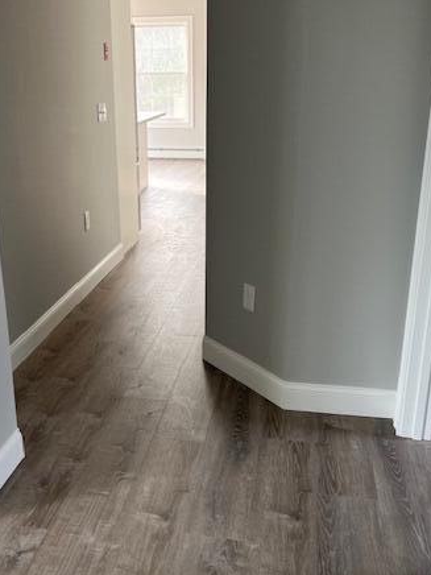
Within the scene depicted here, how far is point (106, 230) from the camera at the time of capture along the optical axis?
466cm

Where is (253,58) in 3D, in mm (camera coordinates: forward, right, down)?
(2639, 152, -918)

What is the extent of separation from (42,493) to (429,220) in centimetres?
168

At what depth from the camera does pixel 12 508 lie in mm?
2173

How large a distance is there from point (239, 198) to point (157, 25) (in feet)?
26.0

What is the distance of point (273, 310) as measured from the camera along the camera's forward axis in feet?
9.28

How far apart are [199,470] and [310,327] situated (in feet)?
2.49

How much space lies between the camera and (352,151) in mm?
2499

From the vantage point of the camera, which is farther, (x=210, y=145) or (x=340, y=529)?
(x=210, y=145)

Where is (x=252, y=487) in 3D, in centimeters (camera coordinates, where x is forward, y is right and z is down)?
(233, 13, 71)

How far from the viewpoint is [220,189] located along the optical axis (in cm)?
294

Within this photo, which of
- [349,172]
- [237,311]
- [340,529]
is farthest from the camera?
[237,311]

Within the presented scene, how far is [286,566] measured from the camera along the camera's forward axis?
6.42ft

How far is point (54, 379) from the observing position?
311 centimetres

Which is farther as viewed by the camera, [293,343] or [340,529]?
[293,343]

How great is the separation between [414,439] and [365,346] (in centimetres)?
41

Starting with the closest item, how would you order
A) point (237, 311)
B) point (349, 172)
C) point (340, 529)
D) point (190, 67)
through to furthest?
1. point (340, 529)
2. point (349, 172)
3. point (237, 311)
4. point (190, 67)

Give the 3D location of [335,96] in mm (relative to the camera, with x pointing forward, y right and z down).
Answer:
(2454, 444, -707)

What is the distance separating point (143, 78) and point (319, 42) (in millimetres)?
8336

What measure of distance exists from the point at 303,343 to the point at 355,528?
0.85 metres

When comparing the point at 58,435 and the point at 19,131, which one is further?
the point at 19,131

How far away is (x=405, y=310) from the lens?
8.63 feet

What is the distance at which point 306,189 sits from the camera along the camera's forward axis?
2.58 meters
